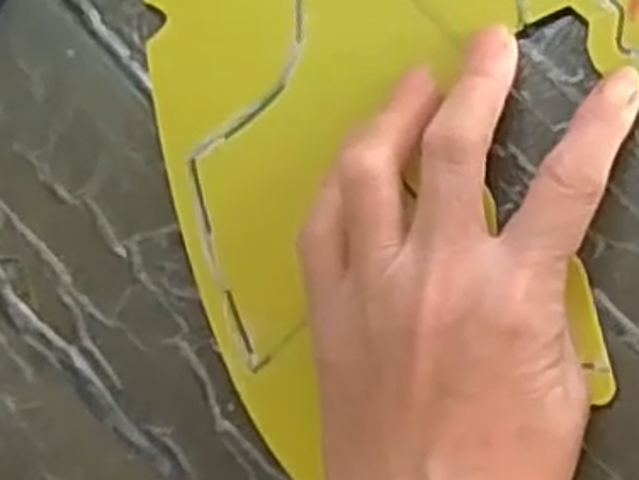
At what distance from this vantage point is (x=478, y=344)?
0.280m

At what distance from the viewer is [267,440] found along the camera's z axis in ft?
1.118

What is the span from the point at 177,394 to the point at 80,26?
4.88 inches

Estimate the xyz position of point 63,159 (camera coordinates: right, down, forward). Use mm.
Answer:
(-83, -27, 364)

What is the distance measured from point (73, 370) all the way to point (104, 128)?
7.8cm

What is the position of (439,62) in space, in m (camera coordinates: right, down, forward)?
(0.037, -0.054, 0.326)

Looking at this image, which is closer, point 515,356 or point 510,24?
point 515,356

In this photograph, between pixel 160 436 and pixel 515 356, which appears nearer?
pixel 515 356

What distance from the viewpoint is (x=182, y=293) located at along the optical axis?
35.0cm

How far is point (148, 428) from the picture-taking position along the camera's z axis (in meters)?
0.353

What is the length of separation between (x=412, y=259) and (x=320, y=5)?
96 mm

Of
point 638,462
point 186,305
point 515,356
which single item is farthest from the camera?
point 186,305

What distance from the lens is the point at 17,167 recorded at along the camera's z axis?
0.366 meters

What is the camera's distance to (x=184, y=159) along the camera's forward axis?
349 millimetres

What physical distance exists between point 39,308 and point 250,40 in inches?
4.37

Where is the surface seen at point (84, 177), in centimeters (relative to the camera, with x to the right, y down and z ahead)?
(-7.6, -2.1, 36.1)

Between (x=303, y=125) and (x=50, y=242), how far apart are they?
3.69 inches

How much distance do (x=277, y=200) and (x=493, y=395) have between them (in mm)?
98

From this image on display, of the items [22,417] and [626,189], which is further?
[22,417]

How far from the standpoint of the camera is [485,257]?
0.283 meters

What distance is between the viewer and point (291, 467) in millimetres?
337

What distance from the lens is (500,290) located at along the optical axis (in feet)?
0.919

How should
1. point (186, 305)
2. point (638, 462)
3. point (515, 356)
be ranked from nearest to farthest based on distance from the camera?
point (515, 356) < point (638, 462) < point (186, 305)
